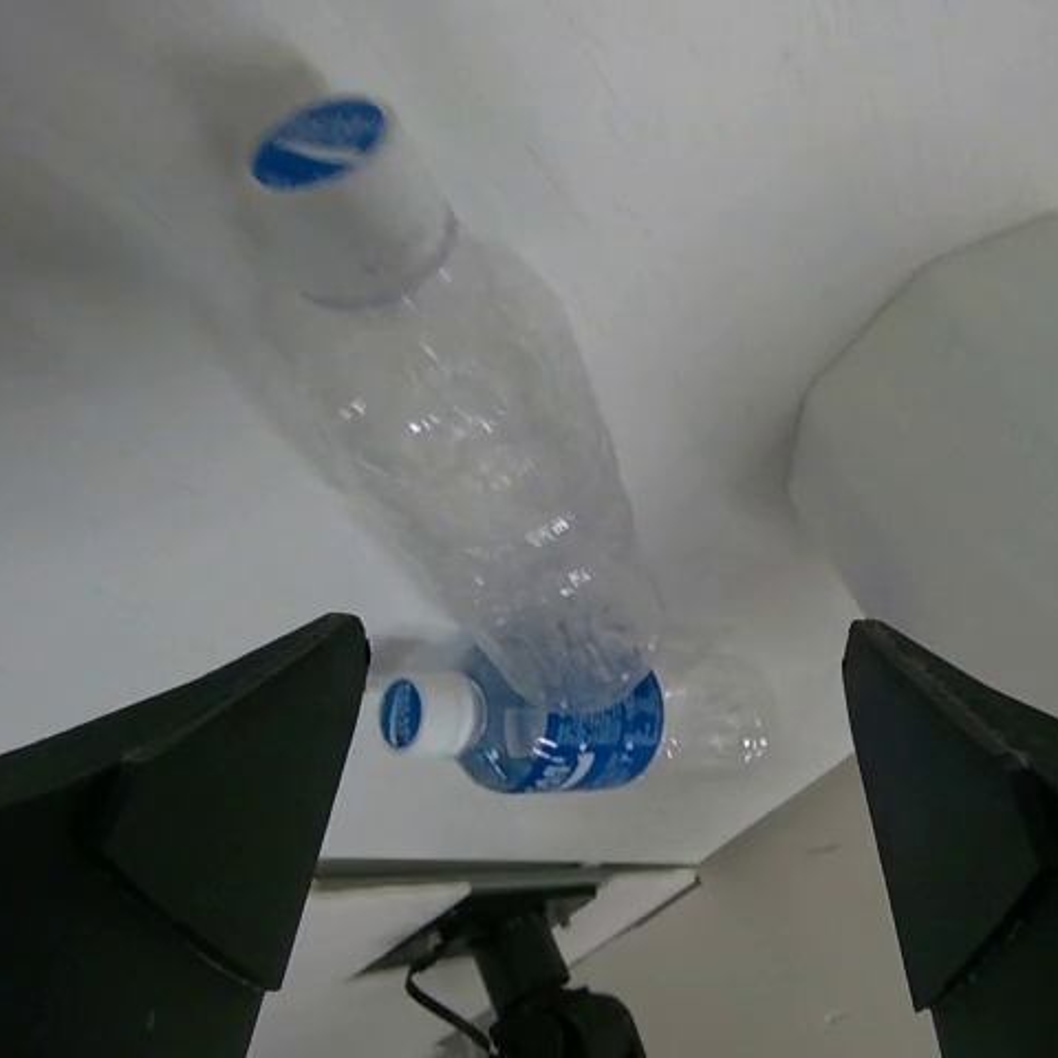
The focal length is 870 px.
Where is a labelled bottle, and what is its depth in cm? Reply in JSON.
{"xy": [430, 351], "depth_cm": 23.1}
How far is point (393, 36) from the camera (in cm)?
16.7
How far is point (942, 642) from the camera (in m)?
0.27
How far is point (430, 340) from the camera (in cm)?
22.9
